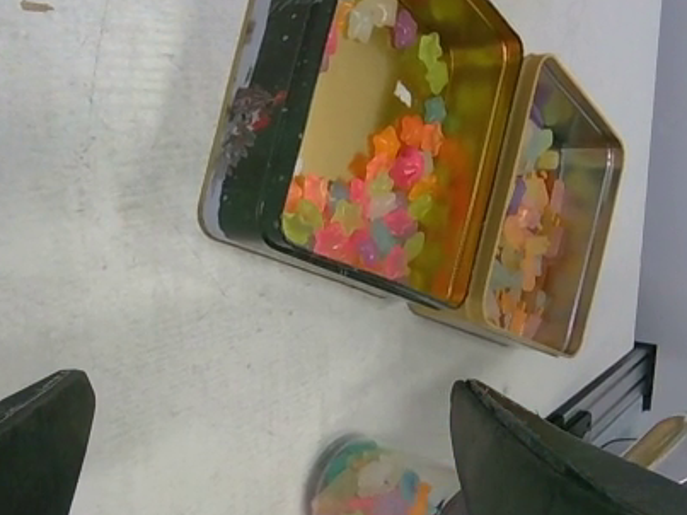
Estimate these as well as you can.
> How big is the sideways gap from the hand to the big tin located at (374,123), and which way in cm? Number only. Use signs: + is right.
+4.9
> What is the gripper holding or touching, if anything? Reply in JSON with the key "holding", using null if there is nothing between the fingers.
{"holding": null}
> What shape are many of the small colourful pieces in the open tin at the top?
Many of them are shaped like little stars.
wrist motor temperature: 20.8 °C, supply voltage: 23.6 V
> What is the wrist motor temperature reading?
The wrist motor temperature is 20.8 °C.
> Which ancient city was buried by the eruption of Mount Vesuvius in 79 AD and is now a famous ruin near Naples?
Pompeii was buried by that eruption.
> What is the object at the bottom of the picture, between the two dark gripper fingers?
It is a clear container with colourful pieces inside.
